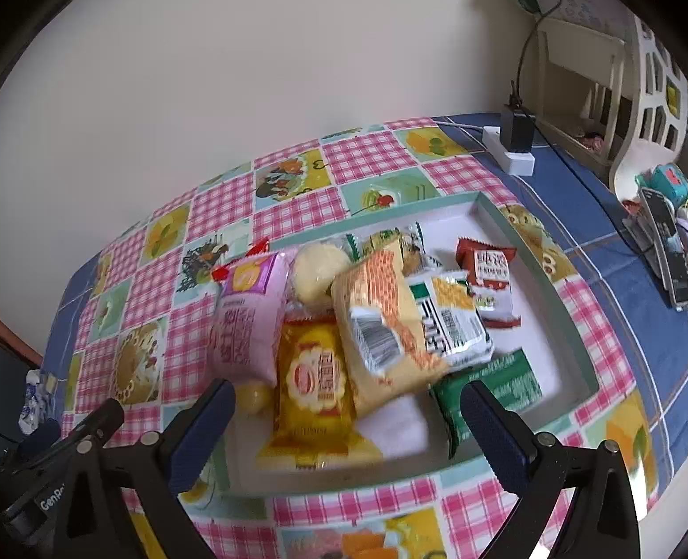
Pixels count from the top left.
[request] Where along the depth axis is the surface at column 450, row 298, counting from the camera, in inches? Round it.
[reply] 7 in or so.
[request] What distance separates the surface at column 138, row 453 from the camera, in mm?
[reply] It's roughly 49 mm from the lens.
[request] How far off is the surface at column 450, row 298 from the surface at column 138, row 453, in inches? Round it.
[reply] approx 7 in
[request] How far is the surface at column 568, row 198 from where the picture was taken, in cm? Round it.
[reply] About 27 cm.
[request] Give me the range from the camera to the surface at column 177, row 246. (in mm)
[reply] Estimated at 375 mm.
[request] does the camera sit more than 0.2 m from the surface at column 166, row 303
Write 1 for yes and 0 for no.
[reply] 1
